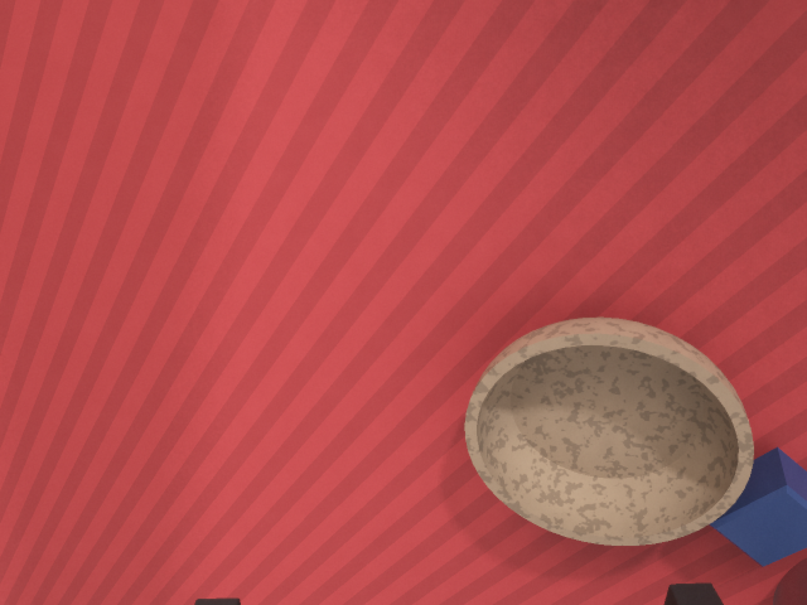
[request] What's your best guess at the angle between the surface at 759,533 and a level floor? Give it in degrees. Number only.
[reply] 0
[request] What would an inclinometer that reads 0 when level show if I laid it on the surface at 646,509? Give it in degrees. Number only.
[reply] 70
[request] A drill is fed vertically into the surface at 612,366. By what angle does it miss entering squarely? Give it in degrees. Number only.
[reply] 0
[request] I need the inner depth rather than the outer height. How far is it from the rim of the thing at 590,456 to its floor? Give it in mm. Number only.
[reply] 17
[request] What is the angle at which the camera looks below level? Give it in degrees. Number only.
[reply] 55
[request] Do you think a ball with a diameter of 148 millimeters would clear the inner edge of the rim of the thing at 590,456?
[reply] No
